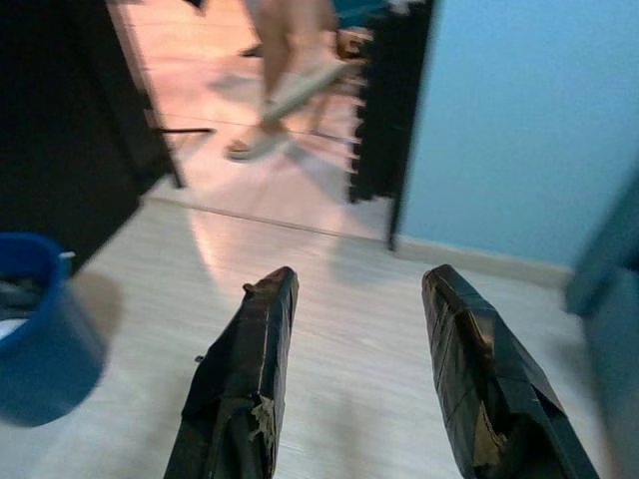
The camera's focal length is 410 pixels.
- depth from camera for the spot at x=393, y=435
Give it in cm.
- 72.5 cm
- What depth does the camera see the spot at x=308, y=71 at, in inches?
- 43.6 in
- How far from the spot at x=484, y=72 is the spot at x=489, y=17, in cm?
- 8.8 cm
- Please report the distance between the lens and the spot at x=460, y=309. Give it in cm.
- 7.8 cm
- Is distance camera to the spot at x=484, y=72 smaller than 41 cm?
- Nope
